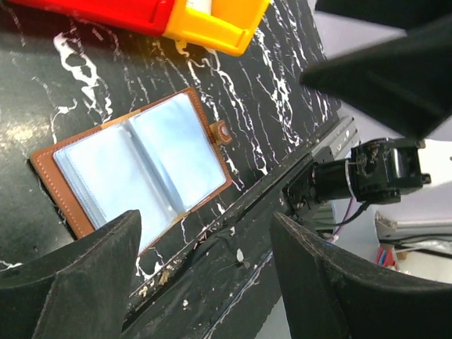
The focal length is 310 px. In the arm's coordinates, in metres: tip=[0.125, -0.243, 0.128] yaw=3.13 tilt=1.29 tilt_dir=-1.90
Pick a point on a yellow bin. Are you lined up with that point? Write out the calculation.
Yellow bin: at (225, 30)
Spot straight below the gripper: (91, 235)
Gap right in the image ~ 0.095 m
Gap up in the image ~ 0.214 m
Image right, in the arm's axes = (cos(yaw), sin(yaw)) = (cos(3.13), sin(3.13)) = (-1.000, 0.012)
Image up, in the arm's axes = (-sin(yaw), cos(yaw)) = (-0.012, -1.000)
Move = gap right * image right + gap up * image up = 0.095 * (-1.000, 0.012) + 0.214 * (-0.012, -1.000) = (-0.098, -0.213) m
Goal = tip + move = (0.125, -0.243) + (-0.098, -0.213) = (0.027, -0.456) m
Distance to move = sqrt((-0.098)**2 + (-0.213)**2) = 0.234 m
Lined up (within 0.02 m)? 0.234 >= 0.02, so no
